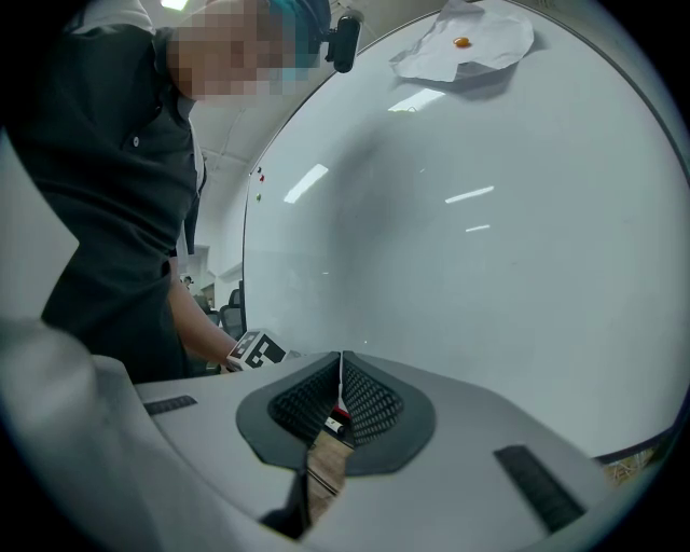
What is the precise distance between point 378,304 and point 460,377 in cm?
13.0

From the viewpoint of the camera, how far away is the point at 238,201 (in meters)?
2.121

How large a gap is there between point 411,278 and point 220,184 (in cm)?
327.5

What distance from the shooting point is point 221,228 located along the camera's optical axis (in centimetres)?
277.7

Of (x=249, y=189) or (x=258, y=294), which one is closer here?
(x=258, y=294)

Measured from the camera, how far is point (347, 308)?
24.6 cm

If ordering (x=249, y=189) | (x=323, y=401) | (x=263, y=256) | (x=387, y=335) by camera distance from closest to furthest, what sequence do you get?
(x=323, y=401) < (x=387, y=335) < (x=263, y=256) < (x=249, y=189)

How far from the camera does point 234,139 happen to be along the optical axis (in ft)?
4.615

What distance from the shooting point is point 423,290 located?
0.173 metres

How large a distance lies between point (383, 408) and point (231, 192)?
347.9 centimetres

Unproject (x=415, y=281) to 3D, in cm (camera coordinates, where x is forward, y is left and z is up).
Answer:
(18.0, -8.1, -0.9)

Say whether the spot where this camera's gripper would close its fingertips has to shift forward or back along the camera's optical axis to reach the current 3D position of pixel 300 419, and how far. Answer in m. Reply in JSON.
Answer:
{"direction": "back", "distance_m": 0.046}

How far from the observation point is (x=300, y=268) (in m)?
0.338

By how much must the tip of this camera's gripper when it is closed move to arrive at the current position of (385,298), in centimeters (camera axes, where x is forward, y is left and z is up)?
(9.8, -5.8, 2.2)

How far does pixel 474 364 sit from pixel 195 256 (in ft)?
13.470

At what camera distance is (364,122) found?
234mm

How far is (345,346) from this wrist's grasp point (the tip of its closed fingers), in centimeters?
15.1

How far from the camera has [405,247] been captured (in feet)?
0.620

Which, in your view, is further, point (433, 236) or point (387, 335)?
point (387, 335)

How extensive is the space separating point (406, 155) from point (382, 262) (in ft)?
0.500

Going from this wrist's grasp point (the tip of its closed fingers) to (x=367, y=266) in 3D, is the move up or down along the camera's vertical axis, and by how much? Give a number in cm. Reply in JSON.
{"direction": "up", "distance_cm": 6.3}

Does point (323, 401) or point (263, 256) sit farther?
point (263, 256)

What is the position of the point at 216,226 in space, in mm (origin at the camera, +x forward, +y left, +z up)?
(2812, 2714, 982)

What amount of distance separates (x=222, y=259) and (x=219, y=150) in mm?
1806

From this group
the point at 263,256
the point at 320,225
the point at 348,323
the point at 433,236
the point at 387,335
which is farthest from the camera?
the point at 263,256

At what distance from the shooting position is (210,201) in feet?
7.996

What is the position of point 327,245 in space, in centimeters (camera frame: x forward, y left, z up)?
(28.3, 3.3, 5.1)
